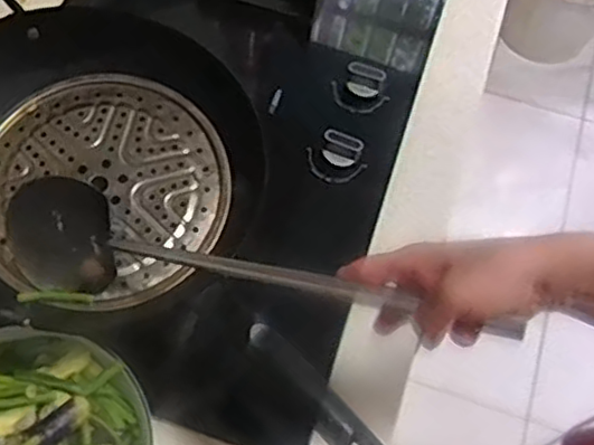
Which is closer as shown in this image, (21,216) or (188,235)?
(21,216)

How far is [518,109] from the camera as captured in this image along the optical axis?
5.418 ft

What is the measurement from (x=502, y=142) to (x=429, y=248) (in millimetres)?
1229

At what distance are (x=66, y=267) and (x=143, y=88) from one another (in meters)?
0.204

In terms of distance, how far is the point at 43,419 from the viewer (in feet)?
1.797

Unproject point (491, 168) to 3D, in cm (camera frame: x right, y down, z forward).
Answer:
(42.4, -11.7, 165.4)

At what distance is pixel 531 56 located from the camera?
1.767m

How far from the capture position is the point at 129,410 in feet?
1.988

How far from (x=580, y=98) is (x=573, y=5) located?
20.1 centimetres

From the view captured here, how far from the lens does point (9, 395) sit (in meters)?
0.555

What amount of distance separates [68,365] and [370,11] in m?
1.870

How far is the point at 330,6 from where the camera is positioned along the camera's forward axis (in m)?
2.317

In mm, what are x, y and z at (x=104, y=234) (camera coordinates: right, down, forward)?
(-158, 9, 581)

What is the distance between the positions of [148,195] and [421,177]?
302 millimetres

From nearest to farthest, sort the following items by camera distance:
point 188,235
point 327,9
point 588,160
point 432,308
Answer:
point 432,308, point 188,235, point 588,160, point 327,9

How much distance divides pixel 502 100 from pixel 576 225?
1.038 ft

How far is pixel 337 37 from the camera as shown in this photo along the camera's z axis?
92.32 inches

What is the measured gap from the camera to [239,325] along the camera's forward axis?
574 millimetres

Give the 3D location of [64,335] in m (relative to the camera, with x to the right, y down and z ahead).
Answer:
(-0.202, 0.098, 0.605)

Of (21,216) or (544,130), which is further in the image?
(544,130)

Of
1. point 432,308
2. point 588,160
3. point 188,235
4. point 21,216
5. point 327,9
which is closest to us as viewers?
point 432,308

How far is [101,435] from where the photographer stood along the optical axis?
580 millimetres

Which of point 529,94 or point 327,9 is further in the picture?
point 327,9
